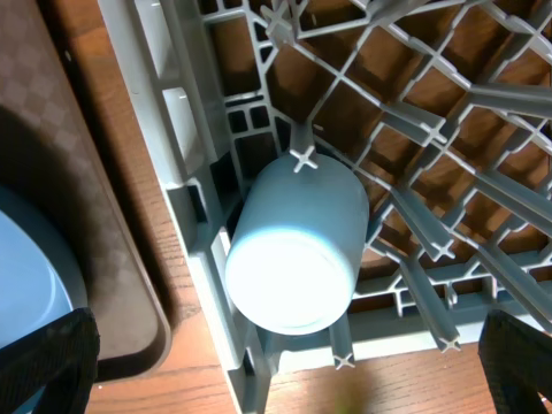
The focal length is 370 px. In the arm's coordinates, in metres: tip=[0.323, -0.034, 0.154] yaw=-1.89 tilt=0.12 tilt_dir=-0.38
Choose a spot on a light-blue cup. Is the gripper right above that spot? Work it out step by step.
Light-blue cup: at (293, 260)
Going straight down, the gripper lands at: (293, 247)
Gap right in the picture: about 0.001 m
Gap up in the picture: about -0.005 m
Picture right, in the arm's axes = (cos(yaw), sin(yaw)) = (cos(-1.89), sin(-1.89)) = (-0.314, -0.949)
Picture up, in the arm's axes = (-sin(yaw), cos(yaw)) = (0.949, -0.314)
Move = gap right * picture right + gap up * picture up = 0.001 * (-0.314, -0.949) + (-0.005) * (0.949, -0.314) = (-0.005, 0.001) m
Target = tip + move = (0.323, -0.034) + (-0.005, 0.001) = (0.318, -0.033) m
Length of the move = sqrt((-0.005)^2 + 0.001^2) = 0.005 m
Lined up (within 0.02 m)? 0.005 < 0.02, so yes
